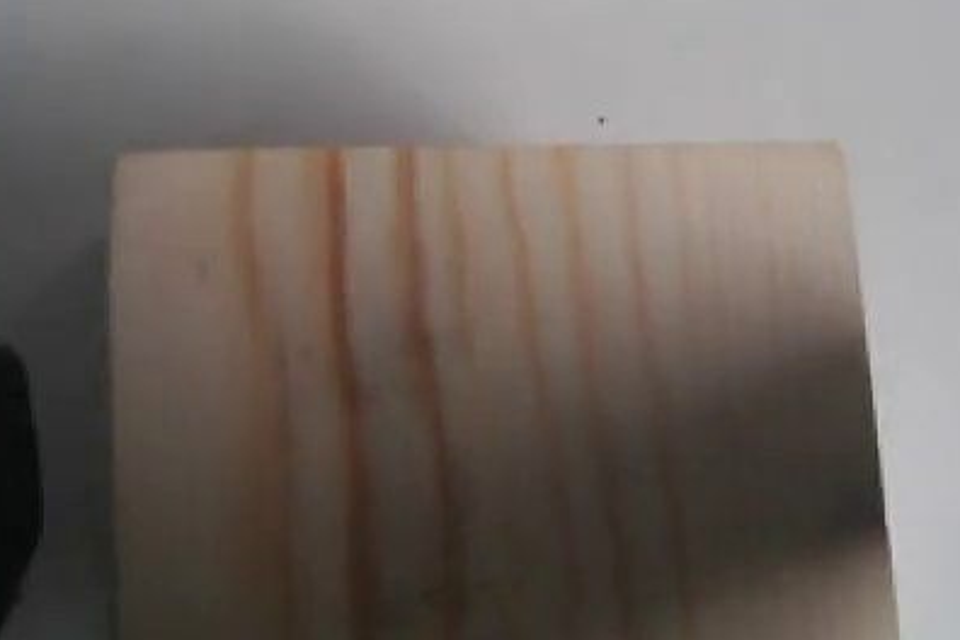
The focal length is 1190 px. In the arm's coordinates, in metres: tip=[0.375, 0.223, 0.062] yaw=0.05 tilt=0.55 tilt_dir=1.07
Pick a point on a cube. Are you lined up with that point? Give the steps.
Cube: pixel (464, 313)
Spot straight below the gripper: (524, 501)
Offset right in the image: about -0.009 m
Offset up in the image: about 0.018 m
Image right, in the arm's axes = (cos(yaw), sin(yaw)) = (cos(0.05), sin(0.05)) = (0.999, 0.050)
Image up, in the arm's axes = (-sin(yaw), cos(yaw)) = (-0.050, 0.999)
Move = offset right * image right + offset up * image up = -0.009 * (0.999, 0.050) + 0.018 * (-0.050, 0.999) = (-0.010, 0.018) m
Target = tip + move = (0.375, 0.223) + (-0.010, 0.018) = (0.365, 0.241) m
Distance to move = sqrt((-0.010)^2 + 0.018^2) = 0.021 m
Lined up (within 0.02 m)? 0.021 >= 0.02, so no
